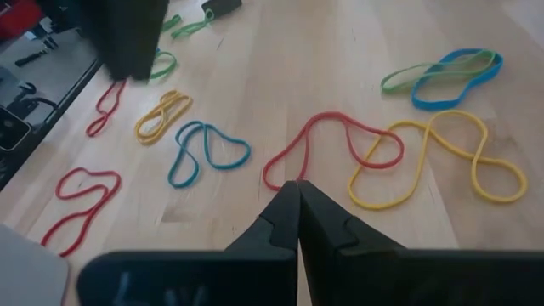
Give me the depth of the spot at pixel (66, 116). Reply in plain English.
The distance from the camera to the spot at pixel (66, 116) is 37.6 centimeters.
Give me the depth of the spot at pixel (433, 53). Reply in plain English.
The distance from the camera to the spot at pixel (433, 53) is 22.8 centimeters.
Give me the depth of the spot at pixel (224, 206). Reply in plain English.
The distance from the camera to the spot at pixel (224, 206) is 19.5 centimeters.
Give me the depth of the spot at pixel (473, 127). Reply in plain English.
The distance from the camera to the spot at pixel (473, 127) is 17.5 centimeters.
